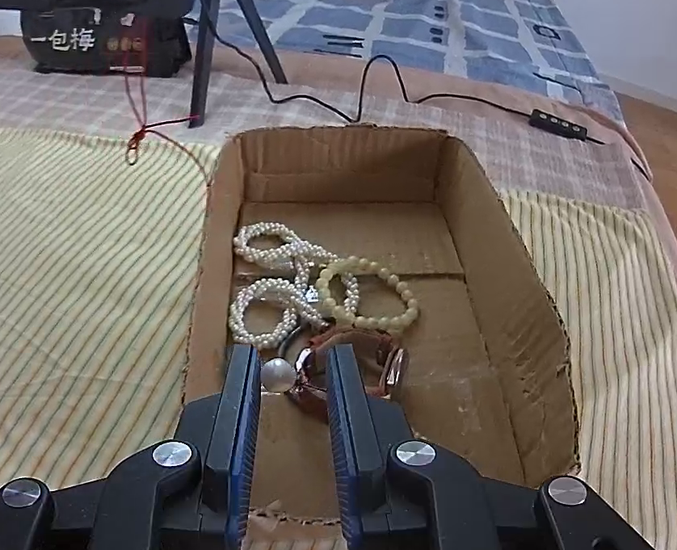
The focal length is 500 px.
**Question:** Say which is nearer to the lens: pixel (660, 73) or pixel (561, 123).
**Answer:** pixel (561, 123)

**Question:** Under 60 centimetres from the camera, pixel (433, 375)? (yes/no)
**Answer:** Yes

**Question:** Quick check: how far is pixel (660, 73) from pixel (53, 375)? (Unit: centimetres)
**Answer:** 189.3

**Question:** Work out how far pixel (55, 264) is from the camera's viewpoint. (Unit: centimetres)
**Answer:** 31.1

